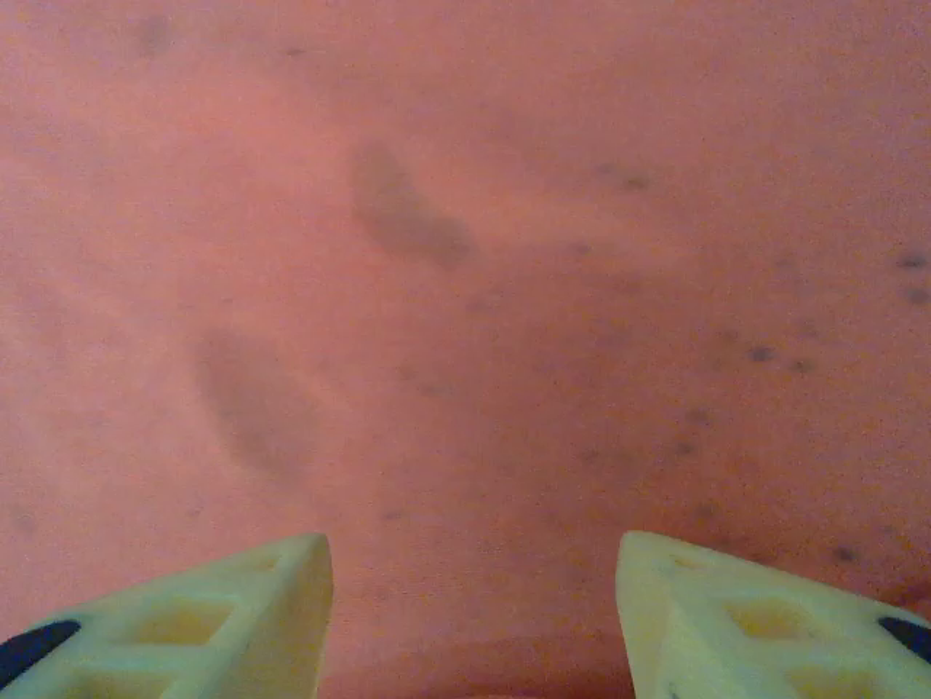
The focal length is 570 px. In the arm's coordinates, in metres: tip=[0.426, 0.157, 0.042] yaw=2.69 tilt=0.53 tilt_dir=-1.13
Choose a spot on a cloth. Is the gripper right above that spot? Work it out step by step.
Cloth: pixel (466, 291)
Going straight down, the gripper lands at: (522, 505)
Offset right in the image ~ -0.013 m
Offset up in the image ~ 0.043 m
Image right, in the arm's axes = (cos(yaw), sin(yaw)) = (cos(2.69), sin(2.69)) = (-0.900, 0.436)
Image up, in the arm's axes = (-sin(yaw), cos(yaw)) = (-0.436, -0.900)
Move = offset right * image right + offset up * image up = -0.013 * (-0.900, 0.436) + 0.043 * (-0.436, -0.900) = (-0.007, -0.044) m
Goal = tip + move = (0.426, 0.157) + (-0.007, -0.044) = (0.419, 0.113) m
Length of the move = sqrt((-0.007)**2 + (-0.044)**2) = 0.045 m
Lined up (within 0.02 m)? 0.045 >= 0.02, so no
